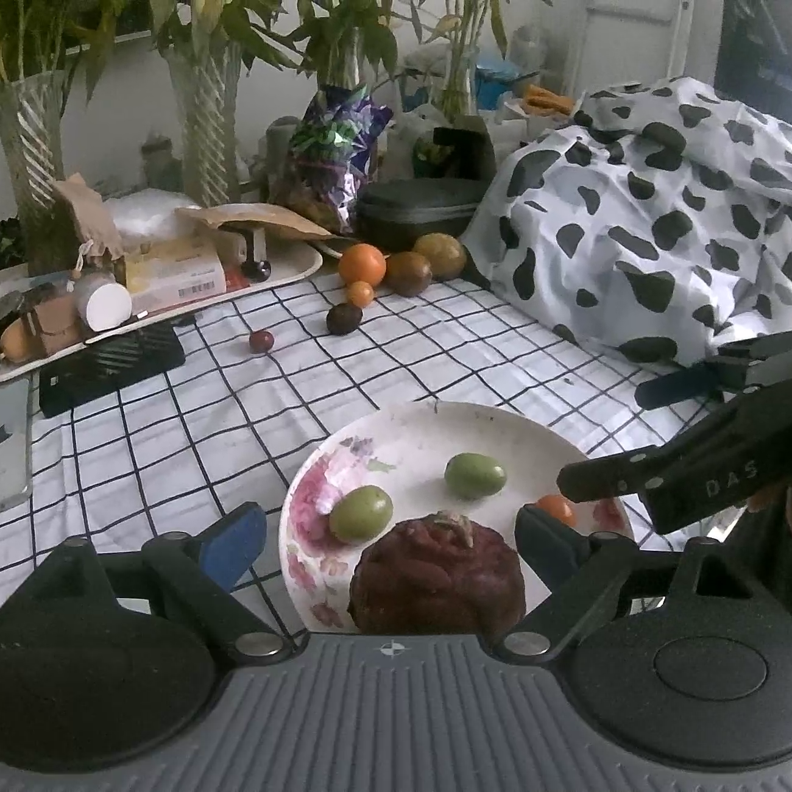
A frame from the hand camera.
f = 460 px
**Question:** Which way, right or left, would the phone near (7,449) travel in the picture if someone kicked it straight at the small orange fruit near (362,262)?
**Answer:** Right

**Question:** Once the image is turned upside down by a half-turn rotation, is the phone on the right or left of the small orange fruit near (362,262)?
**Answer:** Right

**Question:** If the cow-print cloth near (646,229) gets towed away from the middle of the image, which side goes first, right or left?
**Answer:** Right

